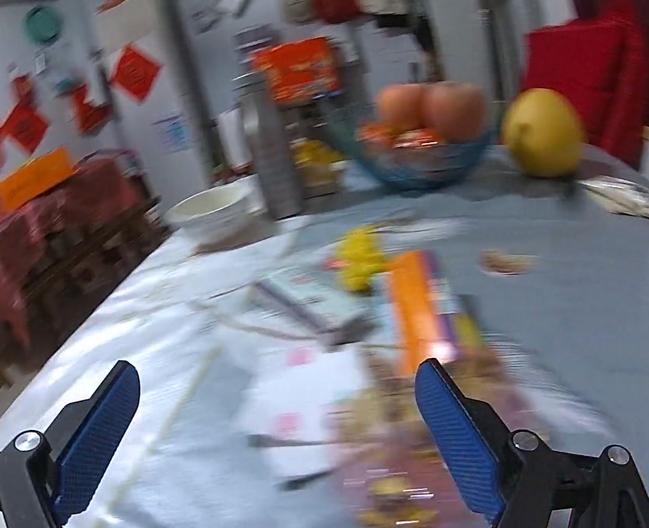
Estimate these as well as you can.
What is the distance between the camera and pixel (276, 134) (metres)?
0.485 metres.
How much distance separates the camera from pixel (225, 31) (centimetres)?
210.8 centimetres.
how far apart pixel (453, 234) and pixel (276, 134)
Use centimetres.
26.9 centimetres.
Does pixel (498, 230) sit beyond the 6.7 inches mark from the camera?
Yes.
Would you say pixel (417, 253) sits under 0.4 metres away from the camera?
Yes.
